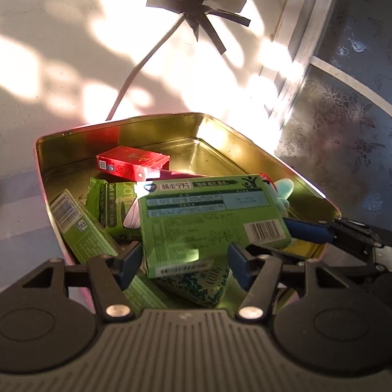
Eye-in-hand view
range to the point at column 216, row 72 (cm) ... 40
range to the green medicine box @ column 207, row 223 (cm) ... 18
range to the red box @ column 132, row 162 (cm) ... 27
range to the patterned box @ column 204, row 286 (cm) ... 19
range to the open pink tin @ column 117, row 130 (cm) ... 31
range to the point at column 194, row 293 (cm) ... 19
